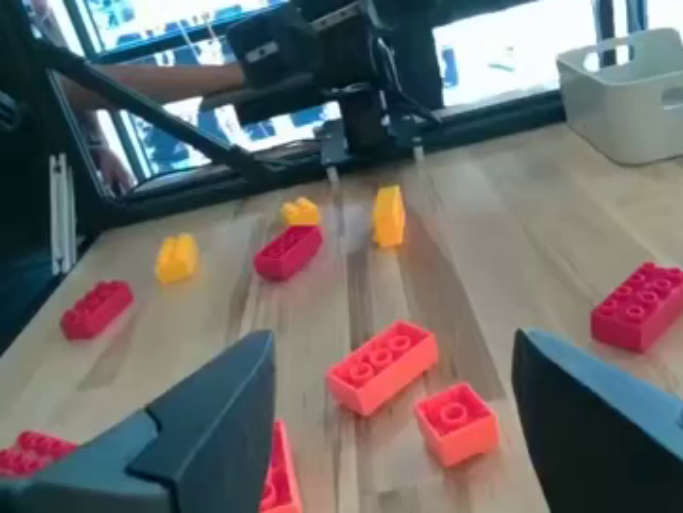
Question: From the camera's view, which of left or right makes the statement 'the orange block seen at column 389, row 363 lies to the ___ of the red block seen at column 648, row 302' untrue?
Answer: Right.

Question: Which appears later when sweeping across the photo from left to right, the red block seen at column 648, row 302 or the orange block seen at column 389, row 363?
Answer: The red block.

